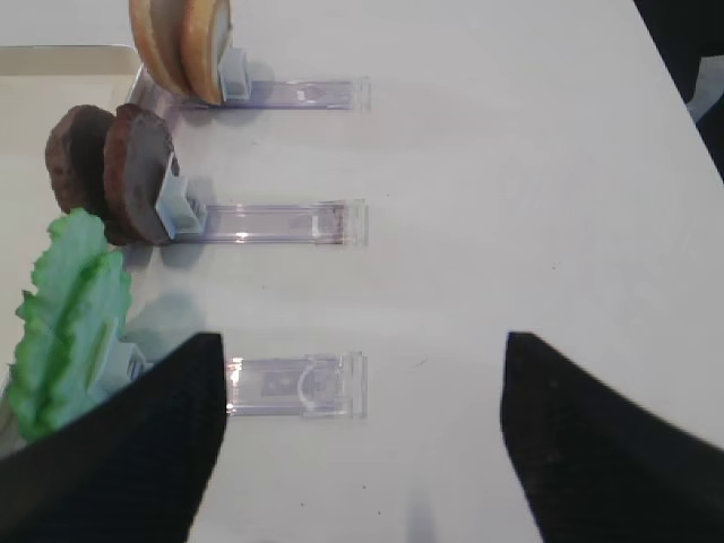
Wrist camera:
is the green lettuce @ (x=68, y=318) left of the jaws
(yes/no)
Yes
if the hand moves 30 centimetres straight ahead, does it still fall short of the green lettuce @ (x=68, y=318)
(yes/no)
No
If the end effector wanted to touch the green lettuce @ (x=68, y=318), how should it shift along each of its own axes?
13.2 centimetres to the left; 5.0 centimetres down; 11.7 centimetres forward
